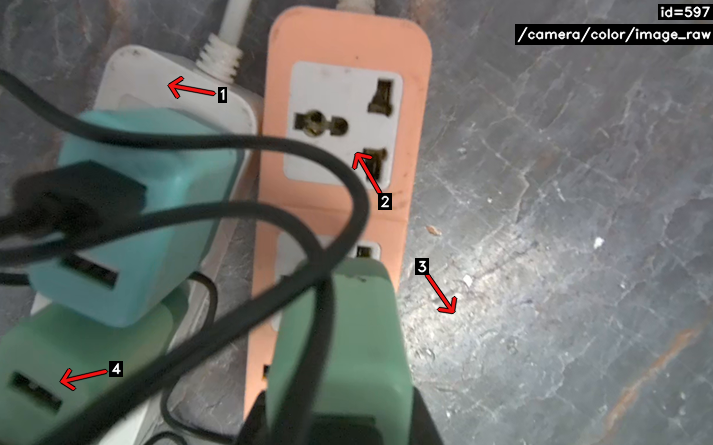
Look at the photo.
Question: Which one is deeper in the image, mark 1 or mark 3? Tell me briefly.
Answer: That would be mark 3.

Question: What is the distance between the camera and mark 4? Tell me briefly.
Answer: 8.4 cm from the camera.

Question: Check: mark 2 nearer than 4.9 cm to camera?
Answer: No

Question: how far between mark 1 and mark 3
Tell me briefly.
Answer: That's roughly 13.1 cm.

